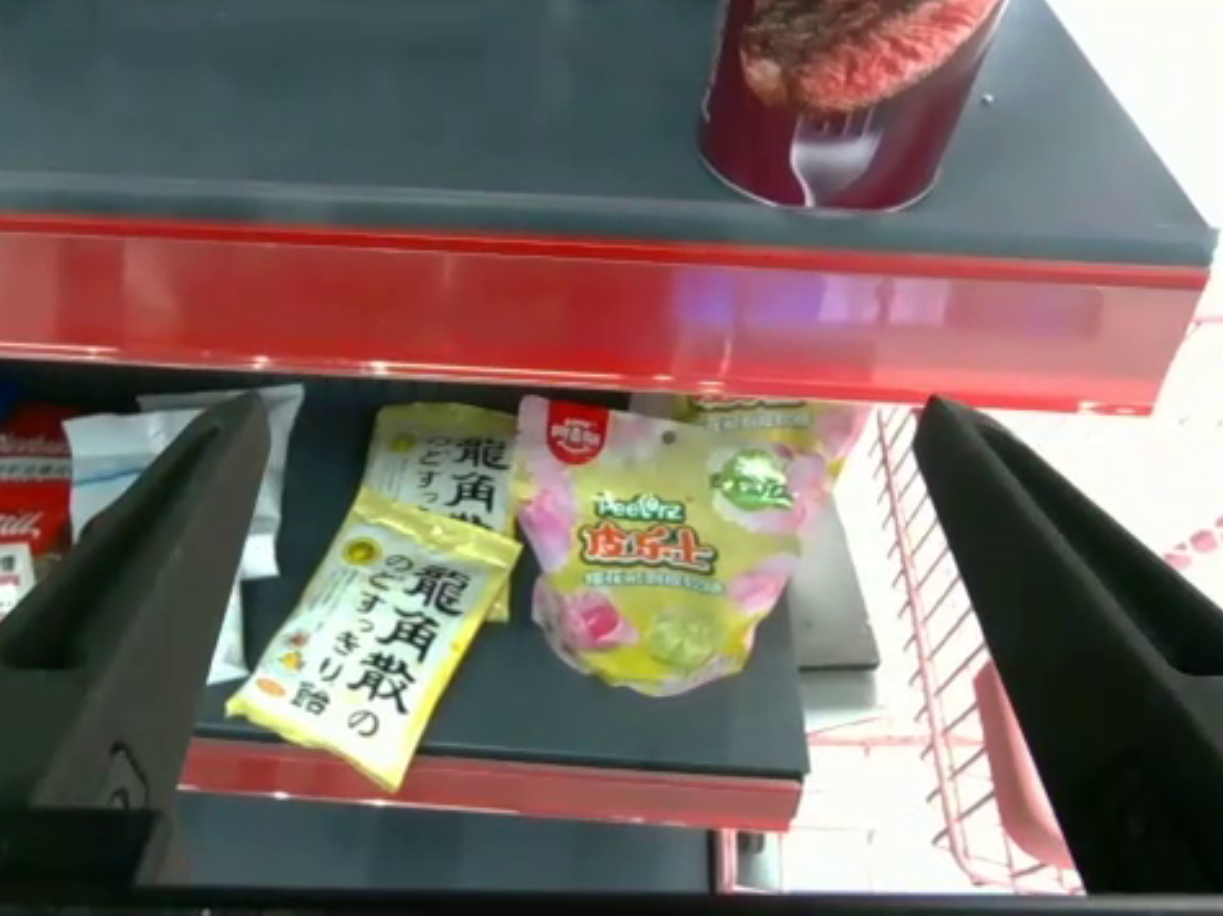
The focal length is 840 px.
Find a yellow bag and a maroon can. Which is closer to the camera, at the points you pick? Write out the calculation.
Yellow bag: pixel (357, 667), depth ≈ 55.8 cm
Maroon can: pixel (845, 73), depth ≈ 19.3 cm
Comparison: 19.3 < 55.8
Closer: maroon can
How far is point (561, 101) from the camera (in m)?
0.259
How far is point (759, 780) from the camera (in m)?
0.543
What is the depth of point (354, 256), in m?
0.230
